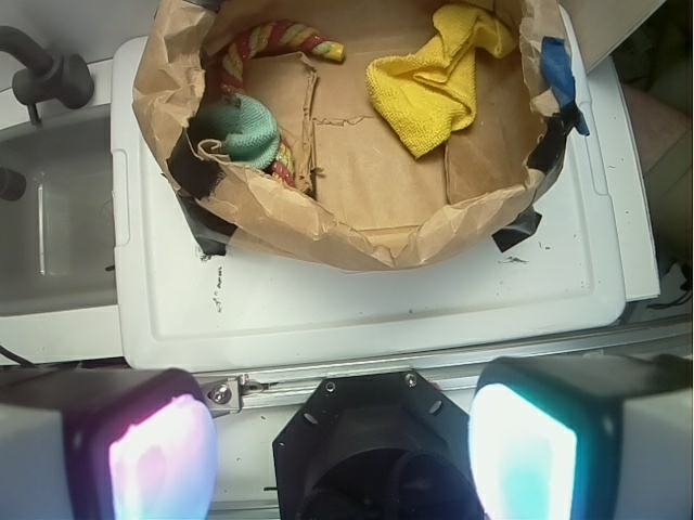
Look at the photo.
[request] Give the depth of the spot at pixel x=632, y=202 relative to the camera.
[A] 8.9 centimeters
[B] 15.5 centimeters
[C] 27.3 centimeters
[reply] [C]
[request] What's the spatial distance between the spot at pixel x=110, y=145 and the spot at pixel x=280, y=18?
[A] 34.8 centimeters
[B] 17.5 centimeters
[C] 69.2 centimeters
[reply] [B]
[request] Please estimate how far the spot at pixel x=156, y=202 lies from the spot at pixel x=133, y=238.
[A] 2.3 centimeters
[B] 3.5 centimeters
[reply] [B]
[request] What depth does the camera see the spot at pixel x=277, y=72 at?
[A] 7.6 centimeters
[B] 28.5 centimeters
[C] 14.7 centimeters
[D] 55.3 centimeters
[reply] [B]
[request] The spot at pixel x=110, y=145 — depth?
[A] 29.3 centimeters
[B] 89.3 centimeters
[C] 51.2 centimeters
[reply] [A]
[request] Can you tell how far the spot at pixel x=501, y=135 is from the camera?
[A] 46.5 centimeters
[B] 27.8 centimeters
[C] 77.8 centimeters
[D] 16.6 centimeters
[reply] [B]
